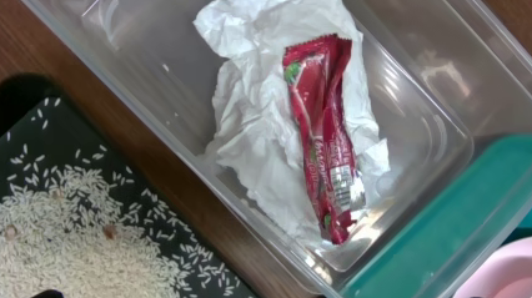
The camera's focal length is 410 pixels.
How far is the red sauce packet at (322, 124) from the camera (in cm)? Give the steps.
Real size ≈ 13.7 cm
Endpoints: (316, 39), (332, 242)
Size in the image = √((332 − 316)² + (242 − 39)²) = 204 px
Depth = focal length × real size / size in the image = 410 × 13.7 / 204 = 27.5 cm
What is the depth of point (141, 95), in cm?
31.6
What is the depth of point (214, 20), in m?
0.301
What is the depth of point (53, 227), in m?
0.308
